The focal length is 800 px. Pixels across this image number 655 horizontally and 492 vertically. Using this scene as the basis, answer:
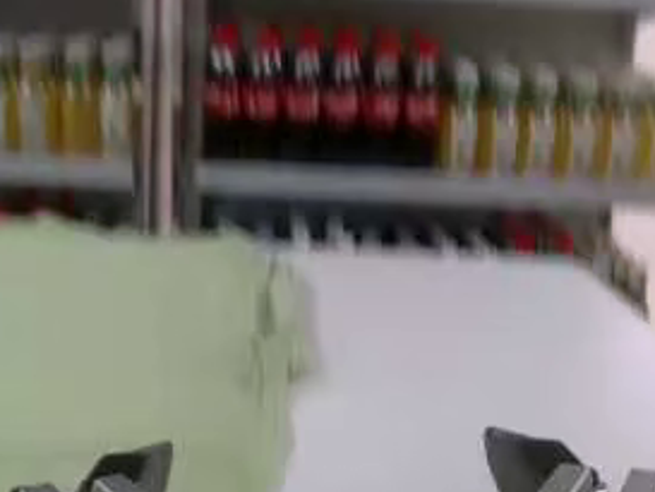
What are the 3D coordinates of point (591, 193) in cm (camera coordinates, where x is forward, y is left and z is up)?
(107.2, -35.2, 6.9)

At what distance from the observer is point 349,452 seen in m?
0.368

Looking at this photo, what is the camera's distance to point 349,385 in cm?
42.8

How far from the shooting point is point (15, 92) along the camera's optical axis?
1.010 meters

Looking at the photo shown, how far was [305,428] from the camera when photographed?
0.384 metres

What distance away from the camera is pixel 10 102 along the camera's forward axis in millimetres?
1013

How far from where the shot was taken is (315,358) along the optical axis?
1.481ft

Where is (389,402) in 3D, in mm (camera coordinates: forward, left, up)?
(415, -33, -82)

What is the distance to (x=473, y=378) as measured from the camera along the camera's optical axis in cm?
44.9

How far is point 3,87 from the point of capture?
1008 mm

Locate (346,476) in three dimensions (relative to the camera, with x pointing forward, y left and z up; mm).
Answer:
(349, -8, -102)

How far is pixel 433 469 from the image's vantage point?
36.2cm
